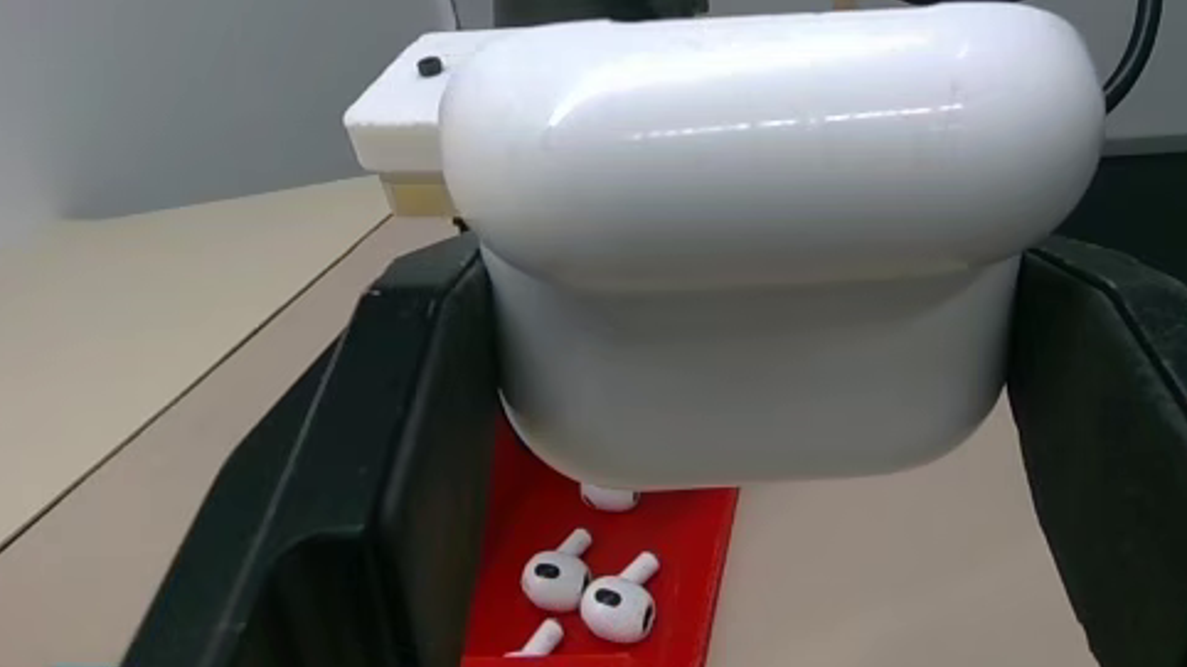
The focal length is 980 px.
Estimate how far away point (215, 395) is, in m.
0.426
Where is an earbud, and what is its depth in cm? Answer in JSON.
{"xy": [616, 609], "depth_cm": 22.2}
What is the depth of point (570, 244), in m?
0.073
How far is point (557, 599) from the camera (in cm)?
23.5
